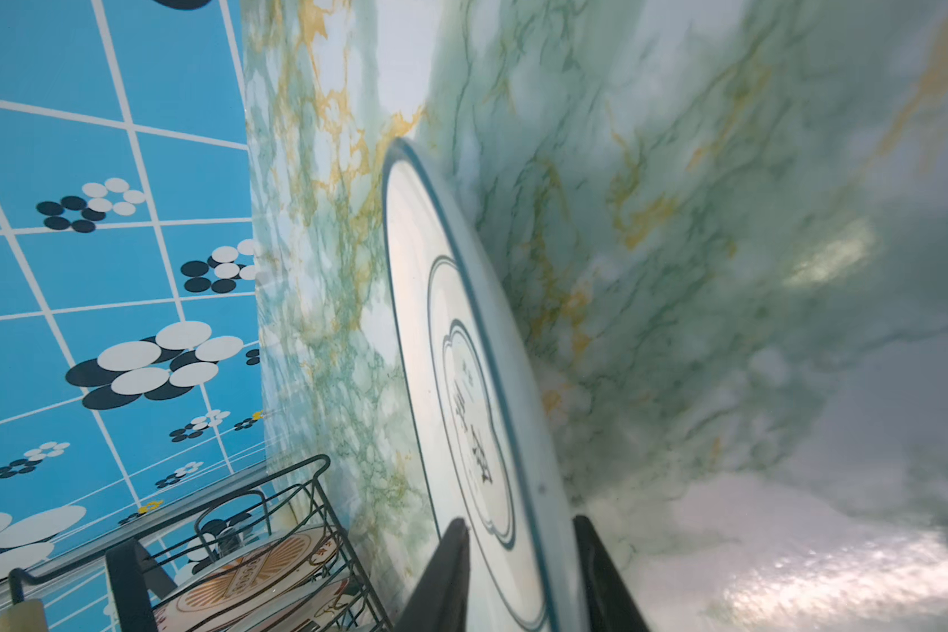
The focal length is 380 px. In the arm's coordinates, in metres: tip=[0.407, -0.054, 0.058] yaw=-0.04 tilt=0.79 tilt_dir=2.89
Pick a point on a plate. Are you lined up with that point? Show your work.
Plate: pixel (280, 569)
Going straight down, the gripper lands at: (609, 450)
Error right in the picture ≈ -0.310 m
Error up in the picture ≈ -0.254 m
Picture right, in the arm's axes = (cos(yaw), sin(yaw)) = (cos(-0.04), sin(-0.04)) = (0.999, -0.040)
Picture up, in the arm's axes = (-sin(yaw), cos(yaw)) = (0.040, 0.999)
Move = error right × picture right + error up × picture up = -0.310 × (0.999, -0.040) + (-0.254) × (0.040, 0.999) = (-0.320, -0.241) m
New position = tip + move = (0.407, -0.054) + (-0.320, -0.241) = (0.087, -0.295) m
Distance to move = √((-0.320)² + (-0.241)²) = 0.401 m
Lined up (within 0.02 m)? 0.401 ≥ 0.02, so no
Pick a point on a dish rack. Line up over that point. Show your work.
Dish rack: pixel (269, 602)
Going straight down, the gripper lands at: (609, 450)
Error right in the picture ≈ -0.287 m
Error up in the picture ≈ -0.258 m
Picture right, in the arm's axes = (cos(yaw), sin(yaw)) = (cos(-0.04), sin(-0.04)) = (0.999, -0.040)
Picture up, in the arm's axes = (-sin(yaw), cos(yaw)) = (0.040, 0.999)
Move = error right × picture right + error up × picture up = -0.287 × (0.999, -0.040) + (-0.258) × (0.040, 0.999) = (-0.297, -0.246) m
New position = tip + move = (0.407, -0.054) + (-0.297, -0.246) = (0.110, -0.300) m
Distance to move = √((-0.297)² + (-0.246)²) = 0.386 m
Already lined up (within 0.02 m)? 0.386 ≥ 0.02, so no
